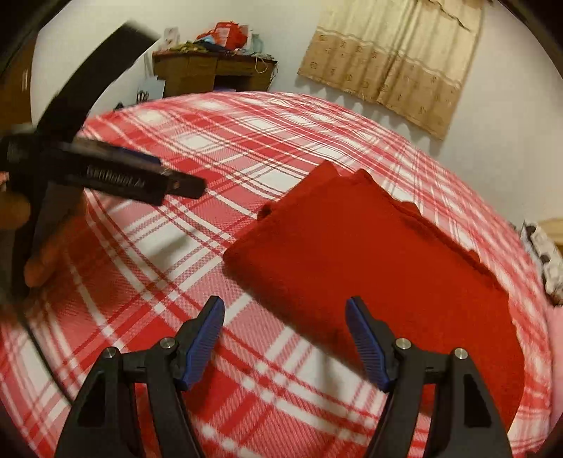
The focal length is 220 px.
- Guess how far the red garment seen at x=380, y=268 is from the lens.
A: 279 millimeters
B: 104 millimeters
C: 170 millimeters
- C: 170 millimeters
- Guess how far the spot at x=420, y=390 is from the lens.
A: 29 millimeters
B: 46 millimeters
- B: 46 millimeters
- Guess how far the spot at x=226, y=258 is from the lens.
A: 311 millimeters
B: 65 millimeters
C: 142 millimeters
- C: 142 millimeters
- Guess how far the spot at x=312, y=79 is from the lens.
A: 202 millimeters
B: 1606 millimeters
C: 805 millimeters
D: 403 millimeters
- B: 1606 millimeters
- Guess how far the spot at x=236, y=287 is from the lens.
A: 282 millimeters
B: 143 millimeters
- B: 143 millimeters
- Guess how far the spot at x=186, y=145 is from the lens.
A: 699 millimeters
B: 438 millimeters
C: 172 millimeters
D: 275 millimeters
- D: 275 millimeters
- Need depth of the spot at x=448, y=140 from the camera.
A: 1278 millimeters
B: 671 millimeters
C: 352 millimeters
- A: 1278 millimeters
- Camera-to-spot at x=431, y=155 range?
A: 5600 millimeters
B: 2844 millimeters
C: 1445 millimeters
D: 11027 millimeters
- C: 1445 millimeters
